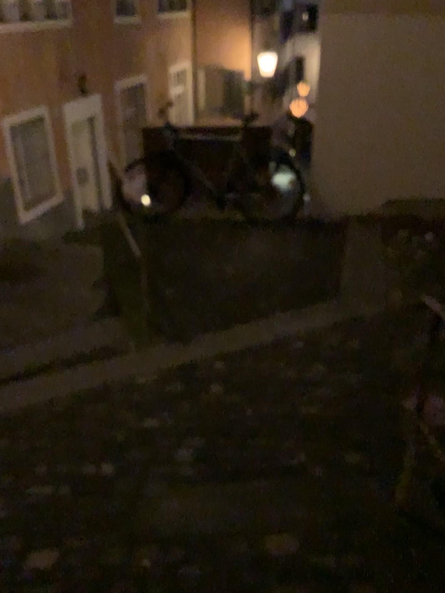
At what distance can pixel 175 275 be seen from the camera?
15.4 feet

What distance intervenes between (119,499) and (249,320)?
6.13 ft

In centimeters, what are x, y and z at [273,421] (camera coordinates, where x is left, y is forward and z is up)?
(-24, 271, -59)

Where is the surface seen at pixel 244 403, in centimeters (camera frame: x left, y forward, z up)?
(-11, 288, -53)

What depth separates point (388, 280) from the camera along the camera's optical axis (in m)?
4.21

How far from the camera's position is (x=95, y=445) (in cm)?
256

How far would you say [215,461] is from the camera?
7.87ft

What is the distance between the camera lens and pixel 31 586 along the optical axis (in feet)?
5.65

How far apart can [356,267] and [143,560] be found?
10.3 feet

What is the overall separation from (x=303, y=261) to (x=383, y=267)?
27.0 inches

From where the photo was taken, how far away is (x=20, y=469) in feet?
7.85

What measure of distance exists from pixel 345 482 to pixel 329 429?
1.56 ft

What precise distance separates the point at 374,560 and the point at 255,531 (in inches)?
15.5

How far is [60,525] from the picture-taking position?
2.03 meters

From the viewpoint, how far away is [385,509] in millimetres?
1989

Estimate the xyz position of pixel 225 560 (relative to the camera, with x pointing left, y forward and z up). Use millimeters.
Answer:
(-11, 1791, -822)

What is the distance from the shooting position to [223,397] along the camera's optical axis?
2.94 m

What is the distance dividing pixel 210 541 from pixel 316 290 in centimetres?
257
